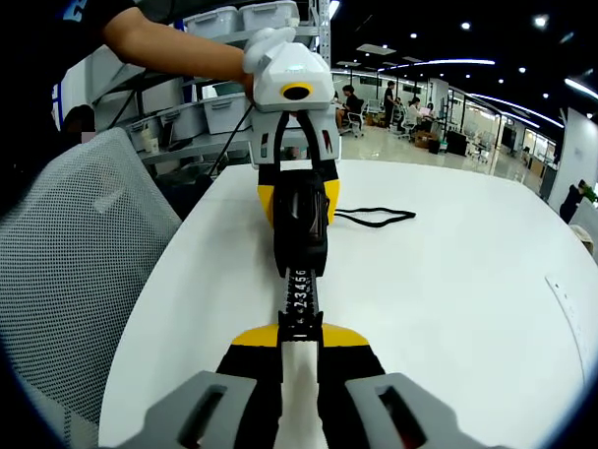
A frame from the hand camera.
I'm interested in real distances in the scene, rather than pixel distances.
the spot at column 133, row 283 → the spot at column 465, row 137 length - 5629 mm.
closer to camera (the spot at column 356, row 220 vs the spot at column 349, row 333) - The spot at column 349, row 333.
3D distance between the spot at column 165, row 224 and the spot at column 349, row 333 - 294 mm.
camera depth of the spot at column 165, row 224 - 269 mm.
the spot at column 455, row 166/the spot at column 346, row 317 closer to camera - The spot at column 346, row 317.
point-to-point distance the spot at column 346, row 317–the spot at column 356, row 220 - 147 mm.
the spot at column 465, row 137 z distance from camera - 3389 mm.
